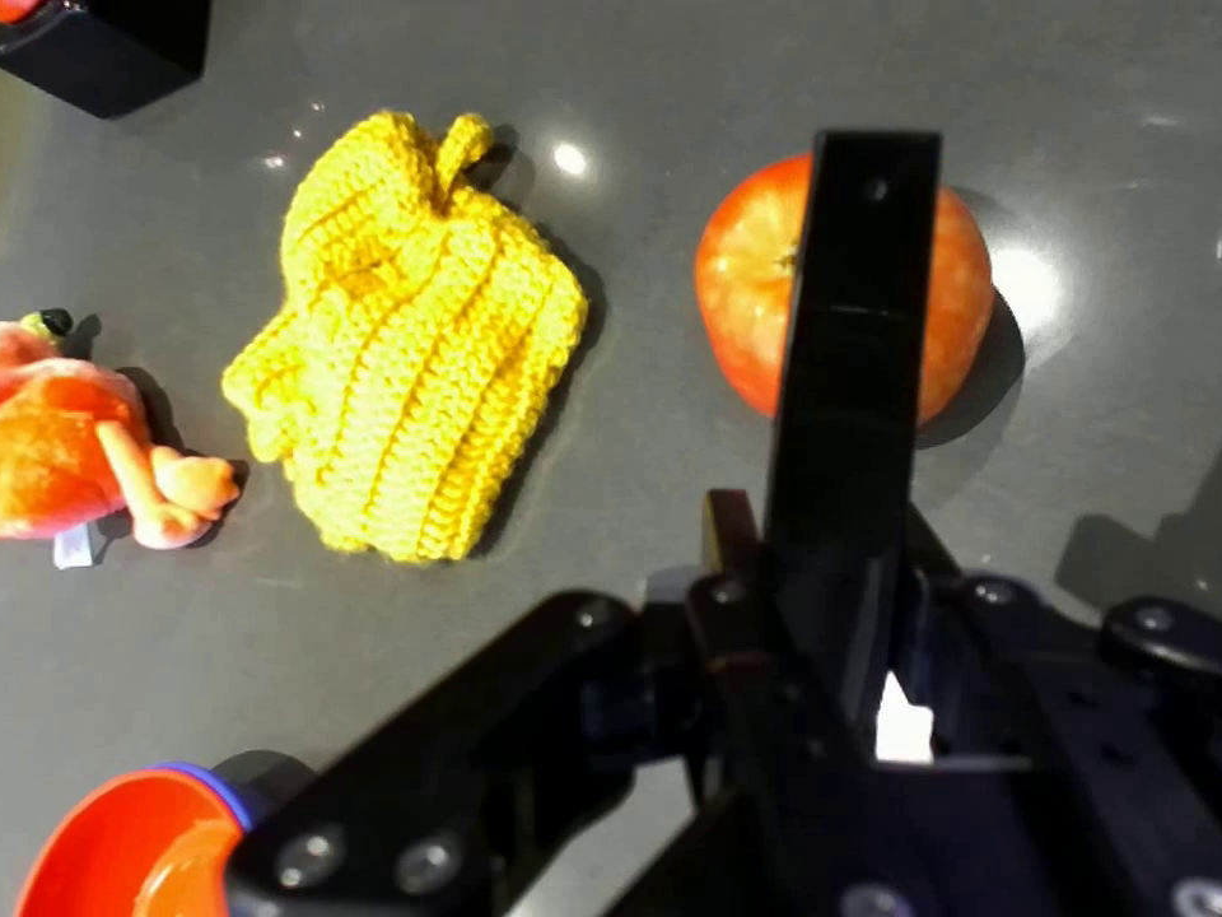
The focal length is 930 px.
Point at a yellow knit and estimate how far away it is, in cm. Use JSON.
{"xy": [386, 386], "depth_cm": 37.3}
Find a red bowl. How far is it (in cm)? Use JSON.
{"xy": [131, 861], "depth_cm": 42.1}
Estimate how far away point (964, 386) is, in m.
0.312
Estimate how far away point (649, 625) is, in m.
0.127
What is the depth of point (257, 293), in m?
0.501
